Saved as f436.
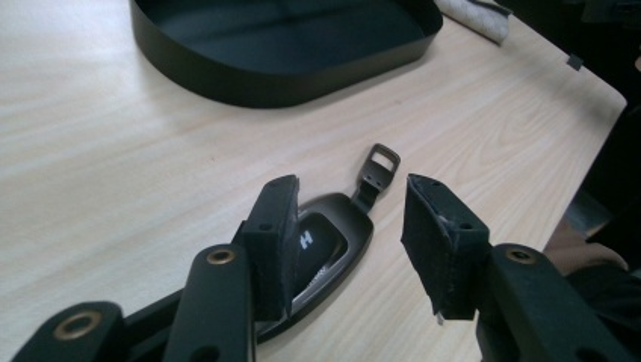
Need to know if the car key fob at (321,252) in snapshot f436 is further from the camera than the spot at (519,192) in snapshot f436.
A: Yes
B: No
B

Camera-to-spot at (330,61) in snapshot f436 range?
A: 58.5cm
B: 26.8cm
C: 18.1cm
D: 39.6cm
B

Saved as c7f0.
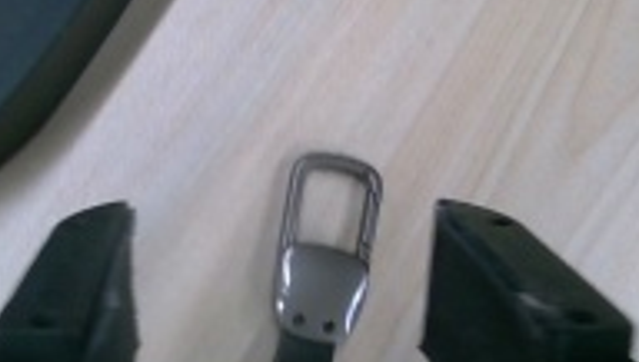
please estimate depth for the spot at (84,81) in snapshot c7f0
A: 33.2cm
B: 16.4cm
B

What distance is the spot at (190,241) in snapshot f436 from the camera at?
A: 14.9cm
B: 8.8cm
A

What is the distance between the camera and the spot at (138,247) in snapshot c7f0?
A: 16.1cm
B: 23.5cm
A

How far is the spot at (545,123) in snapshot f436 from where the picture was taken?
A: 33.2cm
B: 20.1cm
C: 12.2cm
A

